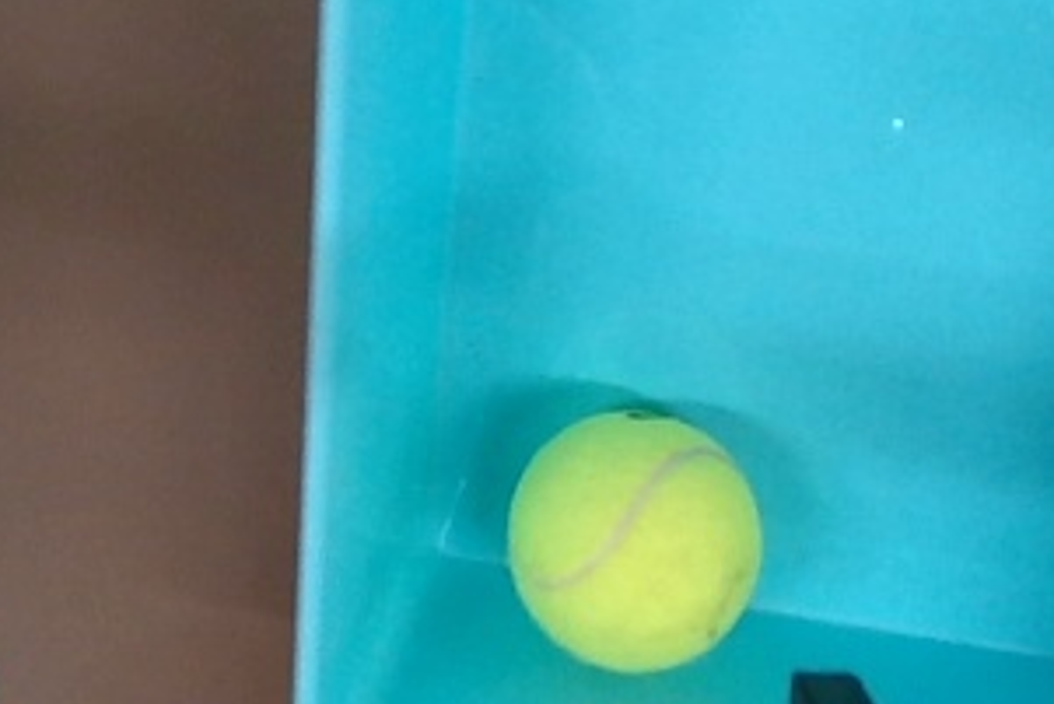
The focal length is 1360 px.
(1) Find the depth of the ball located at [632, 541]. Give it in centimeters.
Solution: 32.8 cm
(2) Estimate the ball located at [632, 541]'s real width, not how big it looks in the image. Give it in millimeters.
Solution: 63 mm
